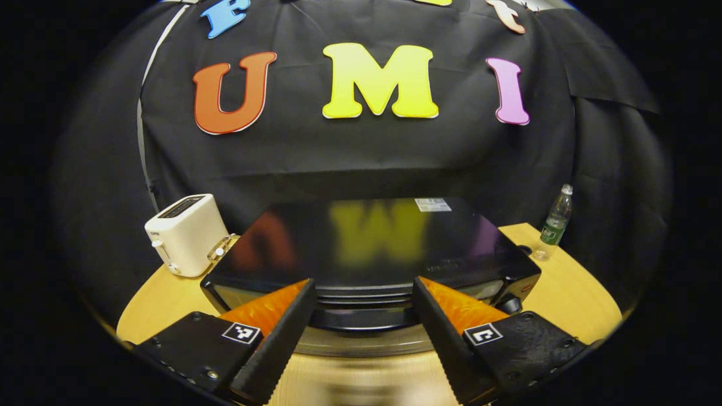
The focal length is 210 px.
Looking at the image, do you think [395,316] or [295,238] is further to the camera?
[295,238]

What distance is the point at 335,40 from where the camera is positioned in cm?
42.1

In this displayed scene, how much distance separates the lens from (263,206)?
1.818 feet

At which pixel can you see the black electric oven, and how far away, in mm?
[371, 238], 192 mm

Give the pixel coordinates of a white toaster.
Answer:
(184,234)

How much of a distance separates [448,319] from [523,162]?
689 millimetres

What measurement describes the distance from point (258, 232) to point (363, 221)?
0.380 feet

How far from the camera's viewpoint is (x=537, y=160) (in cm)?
50.7

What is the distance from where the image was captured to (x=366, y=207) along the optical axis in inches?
9.96

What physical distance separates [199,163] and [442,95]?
2.465 feet

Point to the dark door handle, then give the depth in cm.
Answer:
(358, 318), 12.5 cm

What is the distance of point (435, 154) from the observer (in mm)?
534

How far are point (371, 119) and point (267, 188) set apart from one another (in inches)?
13.83

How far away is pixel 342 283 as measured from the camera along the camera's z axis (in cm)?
14.0

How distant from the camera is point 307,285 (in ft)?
0.416

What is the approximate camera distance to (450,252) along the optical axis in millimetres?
162

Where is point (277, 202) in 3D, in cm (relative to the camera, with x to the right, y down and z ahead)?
(-23.2, -0.2, 55.2)

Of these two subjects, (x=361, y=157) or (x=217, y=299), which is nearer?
(x=217, y=299)

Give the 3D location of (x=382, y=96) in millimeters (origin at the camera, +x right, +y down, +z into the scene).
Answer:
(54, -322, 490)

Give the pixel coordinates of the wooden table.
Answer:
(575, 284)

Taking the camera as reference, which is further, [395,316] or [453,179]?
[453,179]
